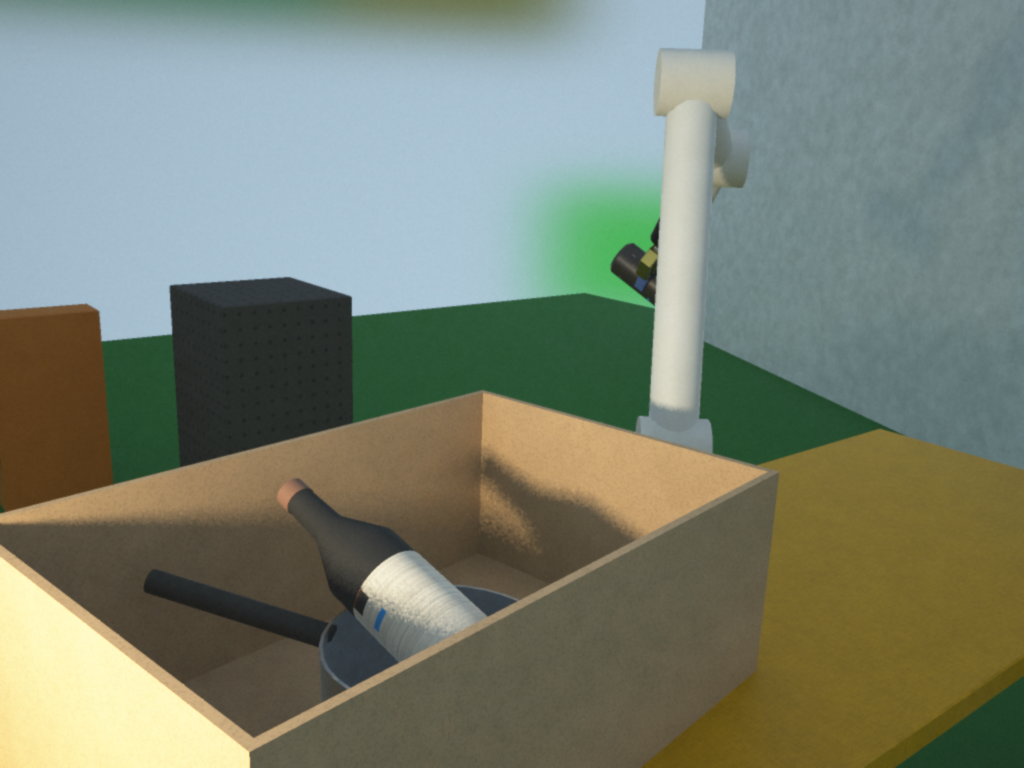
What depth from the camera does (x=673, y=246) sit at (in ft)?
3.882

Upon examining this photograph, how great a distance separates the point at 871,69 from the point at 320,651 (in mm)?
3985

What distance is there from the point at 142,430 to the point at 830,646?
3.128 m

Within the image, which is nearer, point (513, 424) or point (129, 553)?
point (129, 553)

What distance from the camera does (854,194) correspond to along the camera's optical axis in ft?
13.607

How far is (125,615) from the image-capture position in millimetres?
847

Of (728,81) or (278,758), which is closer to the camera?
(278,758)

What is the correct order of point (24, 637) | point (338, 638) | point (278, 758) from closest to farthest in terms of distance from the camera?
point (278, 758)
point (24, 637)
point (338, 638)

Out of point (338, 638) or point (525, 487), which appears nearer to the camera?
point (338, 638)

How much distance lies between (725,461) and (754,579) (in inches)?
4.70

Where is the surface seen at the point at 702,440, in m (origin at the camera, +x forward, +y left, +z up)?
(1.191, -0.244, -0.072)

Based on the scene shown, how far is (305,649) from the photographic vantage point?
975 millimetres

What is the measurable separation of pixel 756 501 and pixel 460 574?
0.416 metres

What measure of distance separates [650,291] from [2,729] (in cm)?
114.0

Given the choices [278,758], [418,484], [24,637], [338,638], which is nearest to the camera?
[278,758]

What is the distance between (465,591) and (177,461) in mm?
2659

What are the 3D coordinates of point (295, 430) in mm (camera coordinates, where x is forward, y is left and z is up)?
(2837, 659, -142)

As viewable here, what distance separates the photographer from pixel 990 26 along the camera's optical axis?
3361 millimetres

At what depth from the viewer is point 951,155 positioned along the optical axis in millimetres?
3570

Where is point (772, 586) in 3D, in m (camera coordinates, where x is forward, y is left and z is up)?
(1.158, -0.324, -0.252)

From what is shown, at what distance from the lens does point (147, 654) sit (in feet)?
2.861

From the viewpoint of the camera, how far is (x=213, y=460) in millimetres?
890

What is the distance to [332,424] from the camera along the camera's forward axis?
9.556ft
